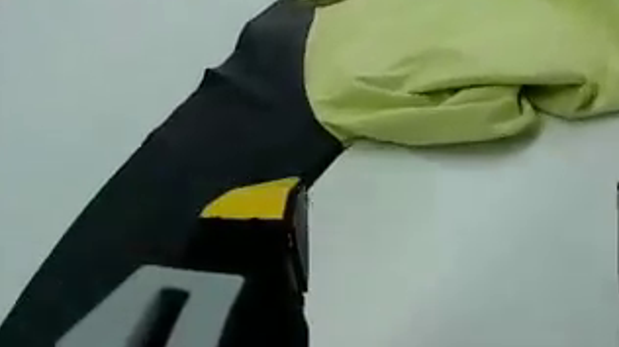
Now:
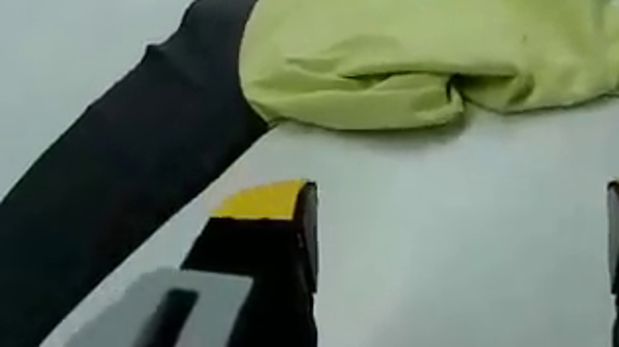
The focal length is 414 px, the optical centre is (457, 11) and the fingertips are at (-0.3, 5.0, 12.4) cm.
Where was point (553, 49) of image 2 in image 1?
[614, 55]
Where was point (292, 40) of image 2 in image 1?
[356, 57]
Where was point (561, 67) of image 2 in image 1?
out of view
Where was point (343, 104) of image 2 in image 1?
[418, 121]
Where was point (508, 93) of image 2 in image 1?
[576, 101]
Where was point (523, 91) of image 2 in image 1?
[589, 98]
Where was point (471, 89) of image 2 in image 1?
[540, 98]
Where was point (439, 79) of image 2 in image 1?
[510, 90]
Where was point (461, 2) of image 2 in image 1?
[520, 11]
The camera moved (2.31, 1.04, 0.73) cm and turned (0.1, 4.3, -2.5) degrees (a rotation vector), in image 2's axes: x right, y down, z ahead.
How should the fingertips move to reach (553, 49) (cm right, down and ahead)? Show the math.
Match in image 1: (614, 55)
Lens distortion: too large to triangulate
Depth by eye ≈ 30.4 cm
Right of the camera ≈ 7.2 cm
Down from the camera ≈ 2.9 cm
Offset = (right, down, depth) − fingertips = (7.2, 2.9, 30.4) − (-0.3, 5.0, 12.4) = (7.5, -2.1, 18.0) cm
Between the fingers? no
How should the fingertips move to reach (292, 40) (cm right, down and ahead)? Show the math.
Match in image 1: (356, 57)
Lens distortion: too large to triangulate
Depth by eye ≈ 29.9 cm
Right of the camera ≈ -12.6 cm
Down from the camera ≈ 2.2 cm
Offset = (right, down, depth) − fingertips = (-12.6, 2.2, 29.9) − (-0.3, 5.0, 12.4) = (-12.3, -2.8, 17.5) cm
Between the fingers? no
